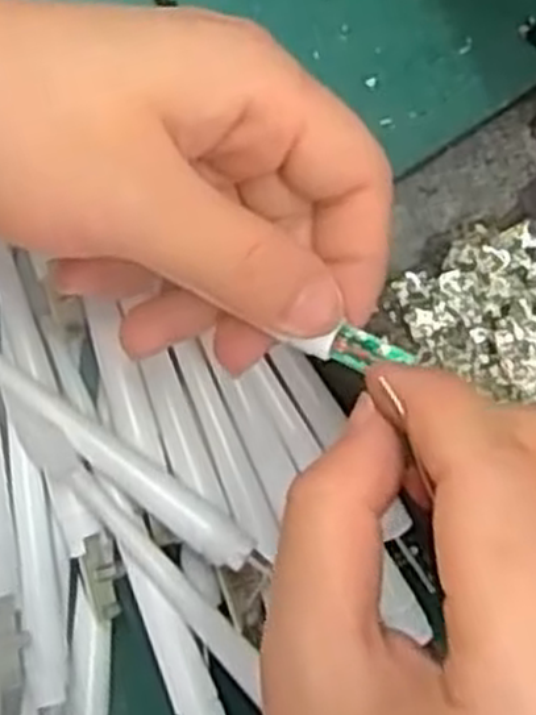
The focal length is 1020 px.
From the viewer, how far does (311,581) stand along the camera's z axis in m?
0.20

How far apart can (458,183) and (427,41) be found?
4.9 cm

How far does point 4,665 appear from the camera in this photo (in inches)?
10.69

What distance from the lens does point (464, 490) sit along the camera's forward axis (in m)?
0.19

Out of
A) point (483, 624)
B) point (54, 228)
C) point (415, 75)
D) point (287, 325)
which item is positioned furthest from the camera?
point (415, 75)

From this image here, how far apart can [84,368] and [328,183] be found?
0.10m

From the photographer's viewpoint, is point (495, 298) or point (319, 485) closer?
point (319, 485)

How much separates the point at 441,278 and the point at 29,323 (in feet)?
0.39

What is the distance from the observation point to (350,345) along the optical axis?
229 millimetres

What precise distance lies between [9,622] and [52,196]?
12.8 cm

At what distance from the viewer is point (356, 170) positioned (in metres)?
0.22

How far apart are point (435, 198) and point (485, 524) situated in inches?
5.40

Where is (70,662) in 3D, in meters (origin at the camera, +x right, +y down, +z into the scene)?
(-0.052, 0.078, 0.281)

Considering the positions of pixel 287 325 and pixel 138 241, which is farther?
pixel 287 325

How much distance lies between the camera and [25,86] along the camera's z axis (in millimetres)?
189

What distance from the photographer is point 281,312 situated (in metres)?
0.22

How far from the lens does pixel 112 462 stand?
0.884ft

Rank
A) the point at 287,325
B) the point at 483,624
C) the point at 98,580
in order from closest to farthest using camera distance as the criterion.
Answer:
the point at 483,624 < the point at 287,325 < the point at 98,580

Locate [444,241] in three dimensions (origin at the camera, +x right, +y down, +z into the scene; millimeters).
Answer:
(51, -34, 298)

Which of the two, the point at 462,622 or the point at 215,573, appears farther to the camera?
the point at 215,573

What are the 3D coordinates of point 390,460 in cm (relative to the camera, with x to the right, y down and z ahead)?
(2.5, 2.0, 21.6)

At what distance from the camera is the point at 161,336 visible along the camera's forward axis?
0.23 m

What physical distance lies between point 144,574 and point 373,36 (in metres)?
0.17
